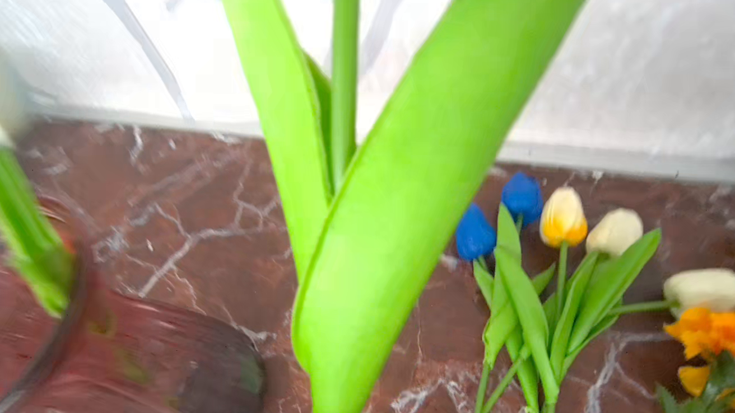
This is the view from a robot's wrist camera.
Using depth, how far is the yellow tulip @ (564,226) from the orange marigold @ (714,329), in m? 0.105
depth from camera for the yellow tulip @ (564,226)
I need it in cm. 30.0
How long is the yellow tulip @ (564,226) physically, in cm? 4.5
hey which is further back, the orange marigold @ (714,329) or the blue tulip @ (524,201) blue tulip
